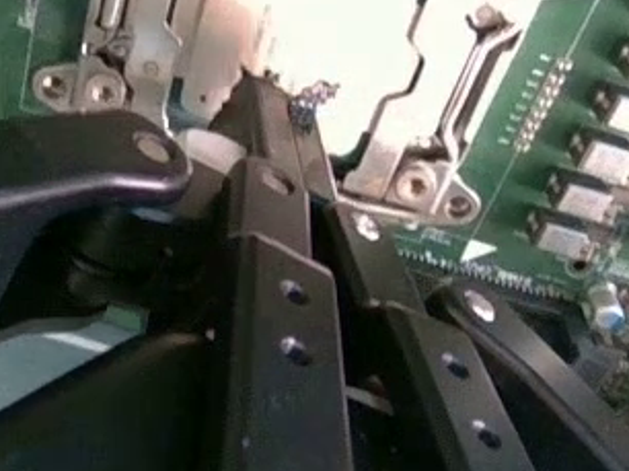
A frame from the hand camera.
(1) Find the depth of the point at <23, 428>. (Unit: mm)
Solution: 68
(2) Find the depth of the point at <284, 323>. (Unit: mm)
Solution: 87
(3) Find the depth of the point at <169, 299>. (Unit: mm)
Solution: 113
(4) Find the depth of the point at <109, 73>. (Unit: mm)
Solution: 164
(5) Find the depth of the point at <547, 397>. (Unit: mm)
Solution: 110
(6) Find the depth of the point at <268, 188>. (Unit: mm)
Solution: 117
